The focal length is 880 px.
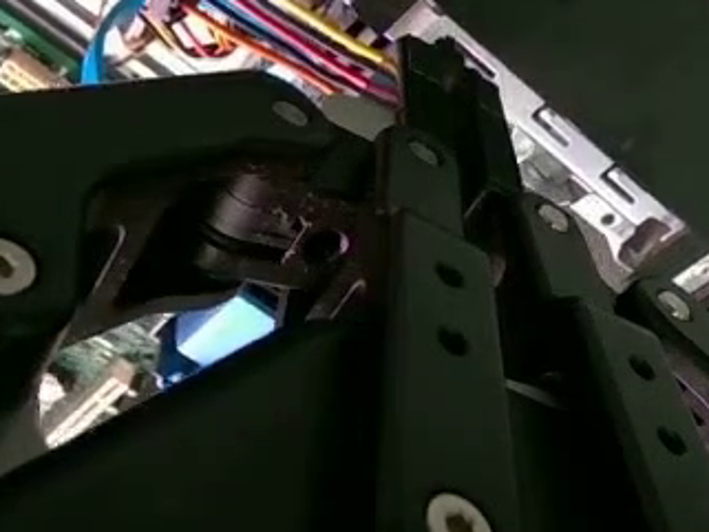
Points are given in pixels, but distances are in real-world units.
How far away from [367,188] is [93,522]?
61 mm

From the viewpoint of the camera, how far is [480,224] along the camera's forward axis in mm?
130

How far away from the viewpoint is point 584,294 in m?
0.11

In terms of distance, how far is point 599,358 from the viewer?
0.09m

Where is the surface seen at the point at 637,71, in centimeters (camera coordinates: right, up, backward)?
(5.5, 3.8, -16.5)

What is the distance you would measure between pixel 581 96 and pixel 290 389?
11.1cm

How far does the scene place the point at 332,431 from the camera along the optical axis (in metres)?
0.08

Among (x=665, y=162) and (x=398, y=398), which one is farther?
(x=665, y=162)

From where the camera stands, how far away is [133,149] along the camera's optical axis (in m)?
0.09

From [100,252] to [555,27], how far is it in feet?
0.33

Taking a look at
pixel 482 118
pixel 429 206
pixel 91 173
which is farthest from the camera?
pixel 482 118

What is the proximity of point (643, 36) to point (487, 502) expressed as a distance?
0.386 feet

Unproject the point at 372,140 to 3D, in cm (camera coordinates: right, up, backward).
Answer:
(0.3, 1.8, -12.6)

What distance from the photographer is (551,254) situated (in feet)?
0.38

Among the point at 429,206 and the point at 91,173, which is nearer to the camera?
the point at 91,173

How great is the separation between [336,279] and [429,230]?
1.6 cm

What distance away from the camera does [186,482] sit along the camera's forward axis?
69 millimetres

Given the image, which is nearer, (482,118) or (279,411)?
(279,411)

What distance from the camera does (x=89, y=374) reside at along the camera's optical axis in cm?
44.7

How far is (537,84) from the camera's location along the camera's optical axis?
167 mm

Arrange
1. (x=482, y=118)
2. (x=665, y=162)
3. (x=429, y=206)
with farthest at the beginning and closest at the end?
1. (x=665, y=162)
2. (x=482, y=118)
3. (x=429, y=206)

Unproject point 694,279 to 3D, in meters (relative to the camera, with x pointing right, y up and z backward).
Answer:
(0.080, -0.003, -0.206)
